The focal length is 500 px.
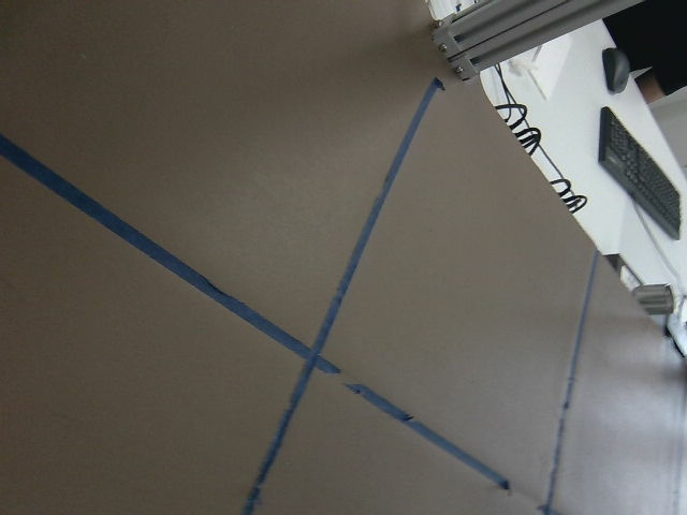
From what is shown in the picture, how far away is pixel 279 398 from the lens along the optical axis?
390 millimetres

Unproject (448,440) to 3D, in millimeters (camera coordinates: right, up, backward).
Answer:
(106, -184, -510)

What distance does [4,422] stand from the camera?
0.909 feet

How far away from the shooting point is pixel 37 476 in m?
0.28

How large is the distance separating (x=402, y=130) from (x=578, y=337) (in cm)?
41.5

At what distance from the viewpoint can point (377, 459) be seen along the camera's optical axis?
44.7 cm

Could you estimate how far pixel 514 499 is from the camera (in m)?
0.57

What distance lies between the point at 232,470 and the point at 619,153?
1.10 m

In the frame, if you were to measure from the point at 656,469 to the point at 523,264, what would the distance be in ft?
1.61

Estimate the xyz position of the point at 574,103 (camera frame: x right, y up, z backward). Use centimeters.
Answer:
(47.5, 32.3, -102.6)

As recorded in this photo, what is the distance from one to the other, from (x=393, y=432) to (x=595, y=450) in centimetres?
40.7

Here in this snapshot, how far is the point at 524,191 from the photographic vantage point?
2.159ft

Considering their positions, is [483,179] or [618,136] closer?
[483,179]

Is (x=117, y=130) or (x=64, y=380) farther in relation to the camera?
(x=117, y=130)

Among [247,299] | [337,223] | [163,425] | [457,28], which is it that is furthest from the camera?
[457,28]

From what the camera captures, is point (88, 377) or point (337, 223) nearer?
point (88, 377)

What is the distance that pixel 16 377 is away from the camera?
283 millimetres

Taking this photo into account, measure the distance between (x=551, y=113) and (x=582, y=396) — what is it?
53.9 centimetres

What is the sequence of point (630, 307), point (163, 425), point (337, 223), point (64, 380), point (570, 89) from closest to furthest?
point (64, 380)
point (163, 425)
point (337, 223)
point (630, 307)
point (570, 89)

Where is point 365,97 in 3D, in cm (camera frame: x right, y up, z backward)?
(2.1, 15.9, -48.5)

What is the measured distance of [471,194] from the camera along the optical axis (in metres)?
0.58

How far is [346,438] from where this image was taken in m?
0.43

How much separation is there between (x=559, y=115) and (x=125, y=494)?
3.174 feet
